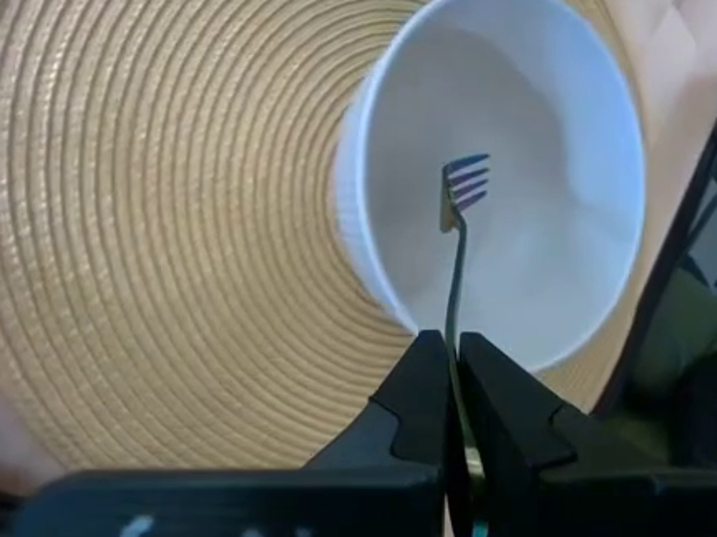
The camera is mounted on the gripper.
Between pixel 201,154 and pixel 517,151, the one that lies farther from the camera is pixel 517,151.
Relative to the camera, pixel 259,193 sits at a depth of 235mm.
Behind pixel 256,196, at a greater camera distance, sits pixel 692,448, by 477mm.
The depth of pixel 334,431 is 261mm.
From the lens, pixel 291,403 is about 250mm away.
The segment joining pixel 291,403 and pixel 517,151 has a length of 167mm.
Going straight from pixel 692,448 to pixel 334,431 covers 683mm.
